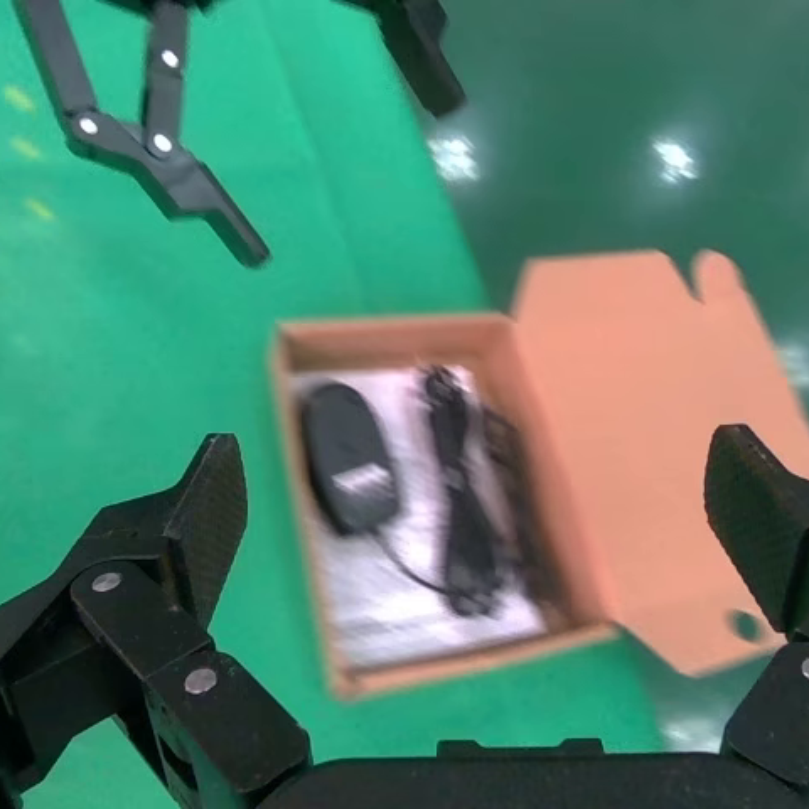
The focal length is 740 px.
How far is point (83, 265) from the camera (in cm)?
52.1
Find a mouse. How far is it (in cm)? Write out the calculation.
Pixel: (346, 447)
Endpoints: (320, 386), (373, 531)
Apparent span = √((373 − 320)² + (531 − 386)²) = 154 px
True span ≈ 10.9 cm
Distance = focal length × true span ÷ apparent span = 740 × 10.9 ÷ 154 = 52.4 cm
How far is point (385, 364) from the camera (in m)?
0.56
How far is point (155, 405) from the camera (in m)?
0.49
